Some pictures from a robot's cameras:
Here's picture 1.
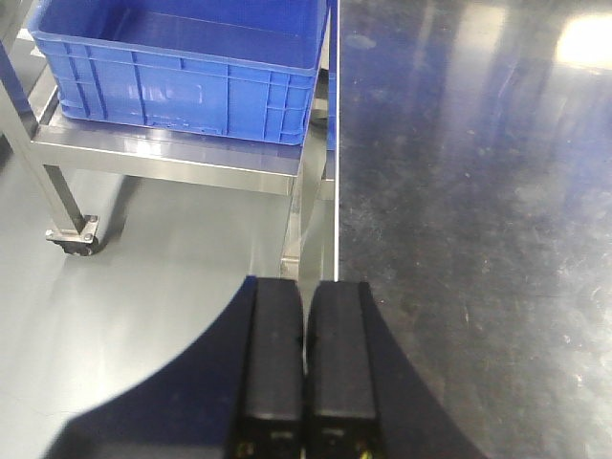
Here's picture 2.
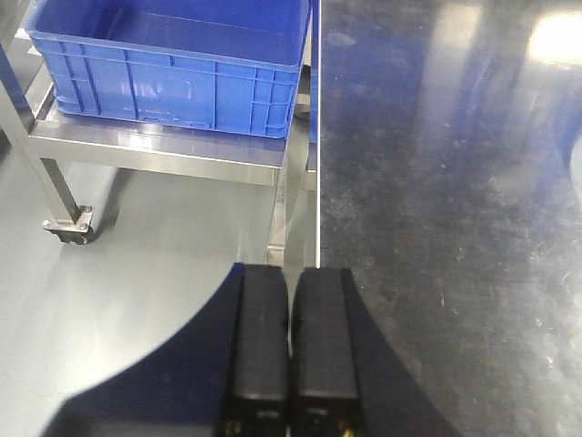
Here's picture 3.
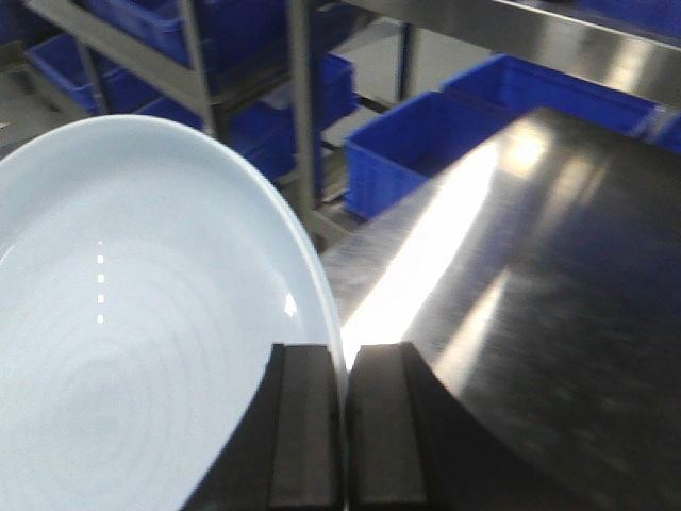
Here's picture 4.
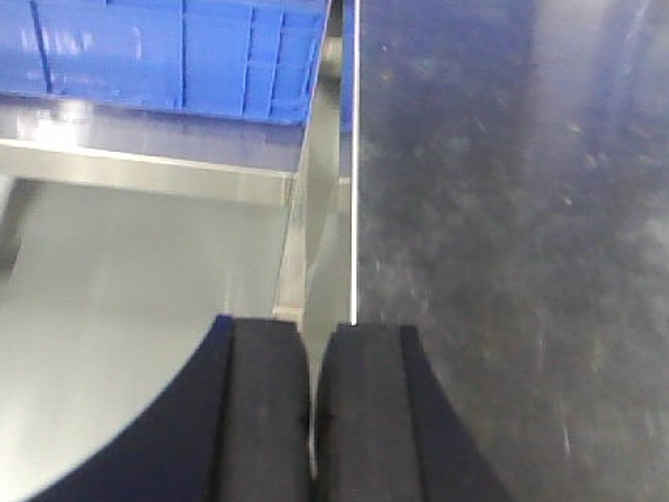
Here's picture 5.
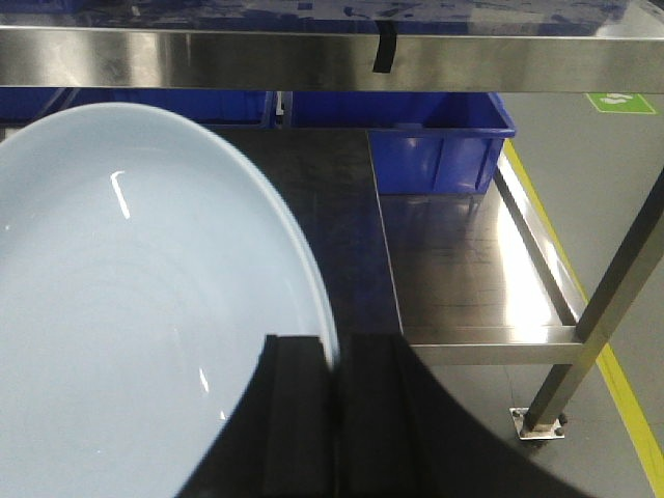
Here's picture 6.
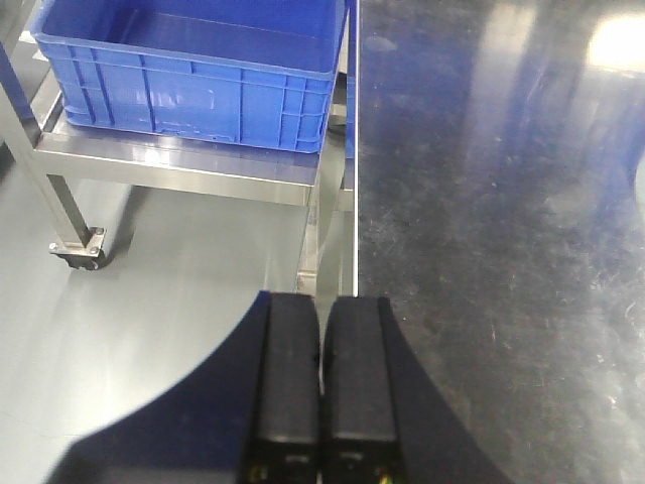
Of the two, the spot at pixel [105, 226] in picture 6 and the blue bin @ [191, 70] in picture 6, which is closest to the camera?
blue bin @ [191, 70] in picture 6
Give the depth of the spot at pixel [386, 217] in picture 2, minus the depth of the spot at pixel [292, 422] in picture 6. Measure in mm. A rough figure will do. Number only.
184
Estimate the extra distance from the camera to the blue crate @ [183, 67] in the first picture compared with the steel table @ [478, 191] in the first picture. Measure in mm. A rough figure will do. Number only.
417
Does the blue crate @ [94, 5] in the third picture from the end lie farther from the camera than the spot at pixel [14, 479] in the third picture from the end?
No
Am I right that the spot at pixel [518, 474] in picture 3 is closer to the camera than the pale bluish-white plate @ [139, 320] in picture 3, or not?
Yes
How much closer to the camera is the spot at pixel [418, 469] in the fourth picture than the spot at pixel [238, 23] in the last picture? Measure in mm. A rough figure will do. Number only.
935
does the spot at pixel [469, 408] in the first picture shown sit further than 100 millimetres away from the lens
Yes
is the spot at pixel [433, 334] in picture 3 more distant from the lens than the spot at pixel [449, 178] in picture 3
No
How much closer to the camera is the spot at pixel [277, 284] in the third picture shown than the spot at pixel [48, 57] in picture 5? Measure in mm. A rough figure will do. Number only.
343
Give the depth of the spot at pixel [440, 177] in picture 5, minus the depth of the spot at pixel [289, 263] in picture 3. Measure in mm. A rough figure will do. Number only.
1055
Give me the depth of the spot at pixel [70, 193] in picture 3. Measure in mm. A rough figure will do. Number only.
180
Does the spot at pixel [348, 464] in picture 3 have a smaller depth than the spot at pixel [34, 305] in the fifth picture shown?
Yes
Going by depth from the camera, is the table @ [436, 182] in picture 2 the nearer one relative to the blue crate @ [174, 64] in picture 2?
Yes
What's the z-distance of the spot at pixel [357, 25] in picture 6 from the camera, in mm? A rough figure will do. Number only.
385
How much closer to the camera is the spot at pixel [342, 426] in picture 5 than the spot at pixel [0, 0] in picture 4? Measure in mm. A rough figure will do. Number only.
598
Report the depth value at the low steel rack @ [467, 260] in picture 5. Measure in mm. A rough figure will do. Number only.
1064
